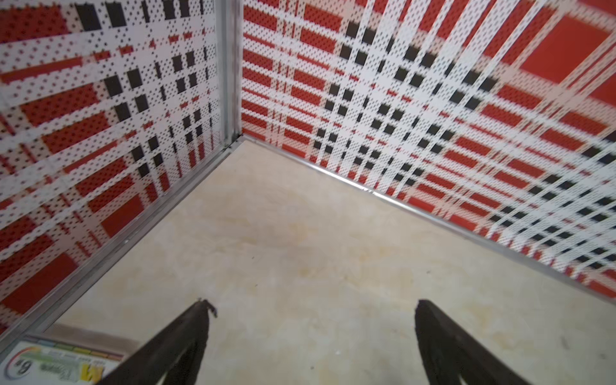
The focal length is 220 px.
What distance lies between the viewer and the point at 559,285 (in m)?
0.489

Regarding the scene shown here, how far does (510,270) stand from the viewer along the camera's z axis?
0.481 meters

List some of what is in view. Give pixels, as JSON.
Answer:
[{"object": "colourful card", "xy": [50, 363]}]

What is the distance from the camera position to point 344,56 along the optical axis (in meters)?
0.408

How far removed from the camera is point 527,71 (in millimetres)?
349

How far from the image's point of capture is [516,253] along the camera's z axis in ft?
1.798

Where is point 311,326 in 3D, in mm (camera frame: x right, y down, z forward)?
(0, 181, 307)

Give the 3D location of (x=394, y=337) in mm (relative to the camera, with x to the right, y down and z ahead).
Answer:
(125, 208, 326)

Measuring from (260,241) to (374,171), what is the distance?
339mm

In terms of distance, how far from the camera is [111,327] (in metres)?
0.252

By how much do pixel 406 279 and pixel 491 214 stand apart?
1.056 feet

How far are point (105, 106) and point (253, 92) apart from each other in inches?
11.15

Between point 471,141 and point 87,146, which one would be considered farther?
point 471,141

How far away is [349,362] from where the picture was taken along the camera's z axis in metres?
0.291

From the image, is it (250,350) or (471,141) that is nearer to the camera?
(250,350)

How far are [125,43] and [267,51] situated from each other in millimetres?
239

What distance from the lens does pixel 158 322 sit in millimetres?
266

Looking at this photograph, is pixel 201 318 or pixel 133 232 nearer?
pixel 201 318
